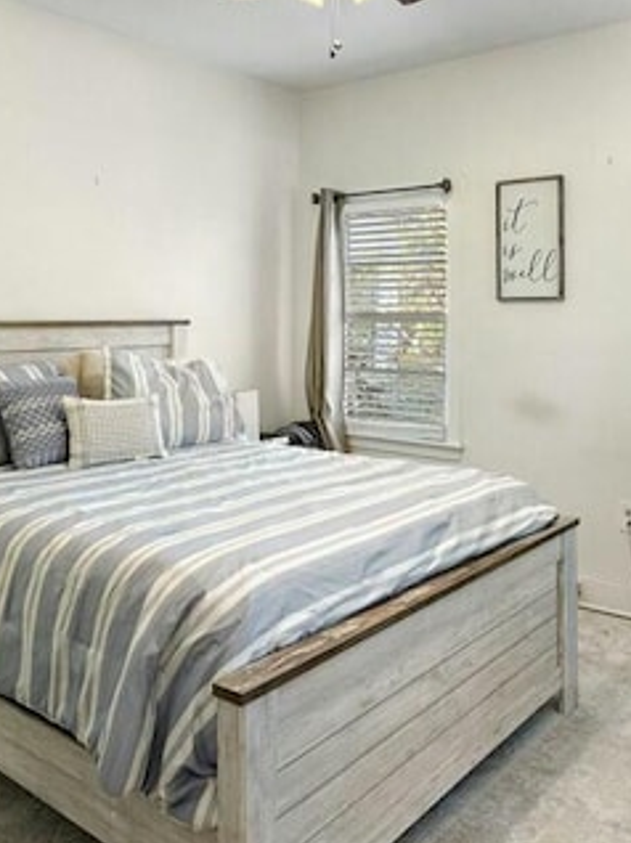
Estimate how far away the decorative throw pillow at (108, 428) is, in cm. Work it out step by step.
Opposite edges: (68, 432), (162, 432)
Real size ≈ 35.2 cm
Size in pixels = 162 − 68 = 94 px
Focal length ≈ 810 px
Distance from the camera = focal length × real size ÷ size in pixels = 810 × 35.2 ÷ 94 = 303.3 cm
